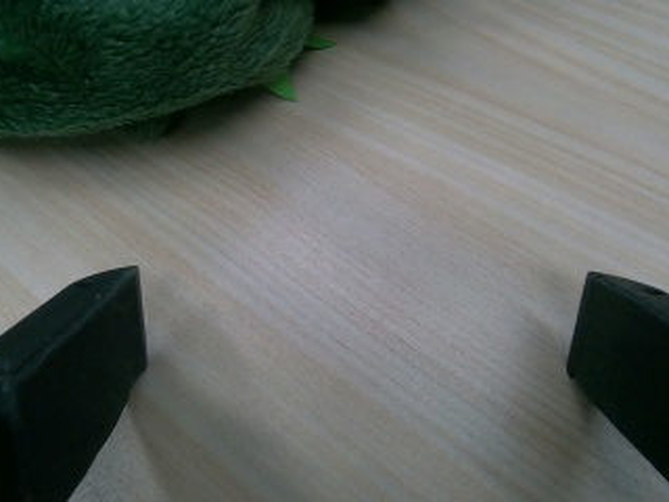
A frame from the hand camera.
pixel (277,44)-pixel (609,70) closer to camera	Pixel (277,44).
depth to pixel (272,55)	11.4 cm.
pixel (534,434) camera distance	9.4 cm.
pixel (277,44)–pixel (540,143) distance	7.7 cm.
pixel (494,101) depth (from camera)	13.7 cm.
